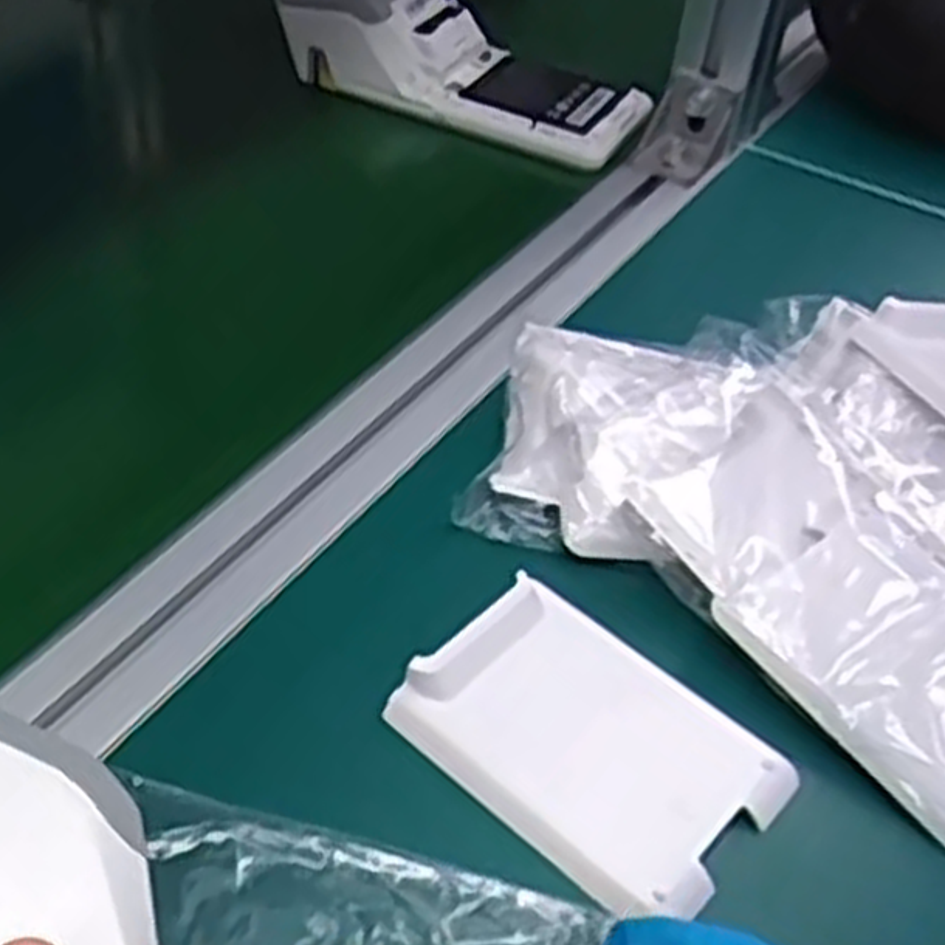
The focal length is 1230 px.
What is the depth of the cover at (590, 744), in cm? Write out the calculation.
Endpoints: (415, 656), (712, 895)
Actual span ≈ 11.2 cm
Apparent span = √((712 - 415)² + (895 - 656)²) = 381 px
Distance = focal length × actual span / apparent span = 1230 × 11.2 / 381 = 36.2 cm
